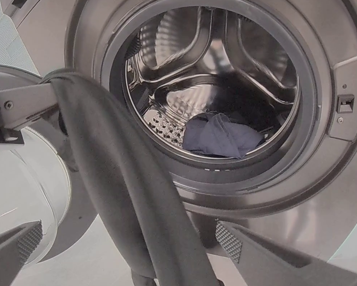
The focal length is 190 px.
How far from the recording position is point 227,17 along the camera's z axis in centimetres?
39.7

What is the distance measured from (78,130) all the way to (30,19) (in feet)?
0.967

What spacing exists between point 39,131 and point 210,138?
0.334 metres

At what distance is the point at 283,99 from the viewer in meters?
0.500

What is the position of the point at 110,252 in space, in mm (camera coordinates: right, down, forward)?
(-217, 392, 581)

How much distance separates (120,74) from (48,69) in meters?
0.150

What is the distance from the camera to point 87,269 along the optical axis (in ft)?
1.735

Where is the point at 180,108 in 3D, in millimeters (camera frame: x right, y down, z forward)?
(9, -112, 619)

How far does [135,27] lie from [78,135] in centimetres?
16.4

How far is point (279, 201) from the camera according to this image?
1.020 feet

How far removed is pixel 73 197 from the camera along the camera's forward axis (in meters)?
0.333

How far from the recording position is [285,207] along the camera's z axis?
31.2 centimetres

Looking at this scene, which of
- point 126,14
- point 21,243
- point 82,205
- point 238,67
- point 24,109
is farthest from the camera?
point 238,67

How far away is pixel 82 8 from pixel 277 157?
36.9 centimetres

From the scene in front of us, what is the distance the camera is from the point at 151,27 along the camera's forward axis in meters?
0.480

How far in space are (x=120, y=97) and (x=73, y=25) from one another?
0.152m

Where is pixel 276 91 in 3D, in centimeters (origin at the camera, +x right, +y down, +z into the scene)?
(27.0, -13.2, 49.3)

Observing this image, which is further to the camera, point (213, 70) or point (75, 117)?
point (213, 70)

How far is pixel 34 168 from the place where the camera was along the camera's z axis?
0.864 ft

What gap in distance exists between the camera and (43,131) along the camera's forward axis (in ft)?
0.851

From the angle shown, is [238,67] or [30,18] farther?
[238,67]

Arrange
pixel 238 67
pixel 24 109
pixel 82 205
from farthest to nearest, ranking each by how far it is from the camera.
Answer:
pixel 238 67 > pixel 82 205 > pixel 24 109

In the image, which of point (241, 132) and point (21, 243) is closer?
point (21, 243)
